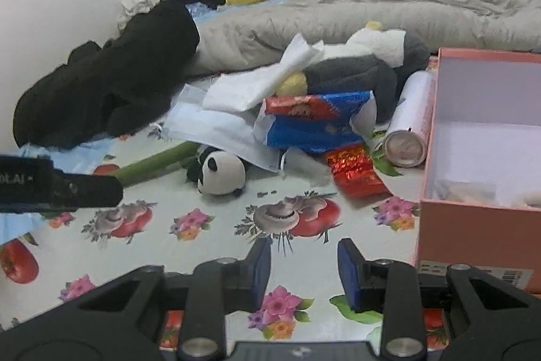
The Euclidean distance from the panda located at x=217, y=172 to the red foil wrapper located at x=351, y=166 measures one hundred sixty-seven millimetres.
The panda measures fifty-eight millimetres across.
